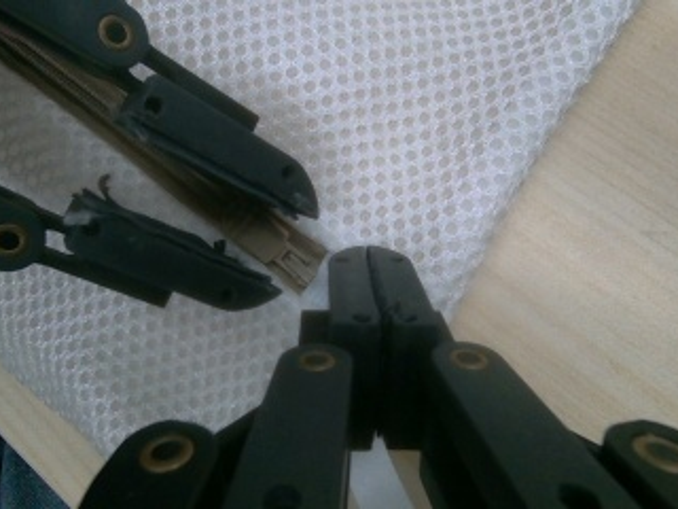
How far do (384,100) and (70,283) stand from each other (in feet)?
0.281

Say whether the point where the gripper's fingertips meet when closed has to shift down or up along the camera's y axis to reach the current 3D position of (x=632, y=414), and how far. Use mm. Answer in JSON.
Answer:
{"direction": "down", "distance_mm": 27}

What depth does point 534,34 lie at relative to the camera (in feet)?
0.345

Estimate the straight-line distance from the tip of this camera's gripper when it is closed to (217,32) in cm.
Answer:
7.3

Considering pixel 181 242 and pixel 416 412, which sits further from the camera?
pixel 181 242

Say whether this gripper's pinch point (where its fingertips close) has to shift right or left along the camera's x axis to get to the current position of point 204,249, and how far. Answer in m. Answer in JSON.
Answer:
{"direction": "left", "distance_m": 0.031}

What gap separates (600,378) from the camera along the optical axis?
104 mm

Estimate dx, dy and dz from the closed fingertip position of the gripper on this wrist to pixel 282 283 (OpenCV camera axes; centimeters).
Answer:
(-1.8, -0.2, -1.0)

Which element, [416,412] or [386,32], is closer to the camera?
[416,412]

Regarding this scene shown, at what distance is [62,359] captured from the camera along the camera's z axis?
0.351ft

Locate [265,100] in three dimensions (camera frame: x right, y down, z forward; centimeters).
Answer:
(-1.8, -3.7, 10.9)

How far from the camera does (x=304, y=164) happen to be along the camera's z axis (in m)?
0.108

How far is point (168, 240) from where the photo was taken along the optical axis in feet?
0.268

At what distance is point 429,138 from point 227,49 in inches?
2.12

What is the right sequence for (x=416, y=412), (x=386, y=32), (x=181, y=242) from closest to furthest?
(x=416, y=412)
(x=181, y=242)
(x=386, y=32)

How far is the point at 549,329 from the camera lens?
10.5cm

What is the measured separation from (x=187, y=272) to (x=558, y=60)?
0.091 m

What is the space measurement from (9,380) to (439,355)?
4.81 inches

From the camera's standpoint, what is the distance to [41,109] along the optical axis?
0.111 metres

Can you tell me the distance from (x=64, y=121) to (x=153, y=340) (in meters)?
0.059

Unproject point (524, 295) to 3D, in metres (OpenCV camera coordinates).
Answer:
(0.042, 0.009, 0.106)

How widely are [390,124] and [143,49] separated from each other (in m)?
0.054

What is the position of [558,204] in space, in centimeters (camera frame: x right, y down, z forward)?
(5.0, -1.1, 10.7)

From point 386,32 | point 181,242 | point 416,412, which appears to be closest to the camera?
point 416,412

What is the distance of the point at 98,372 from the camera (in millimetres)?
106

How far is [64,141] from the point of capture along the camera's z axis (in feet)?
0.365

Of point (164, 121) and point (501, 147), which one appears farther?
point (501, 147)
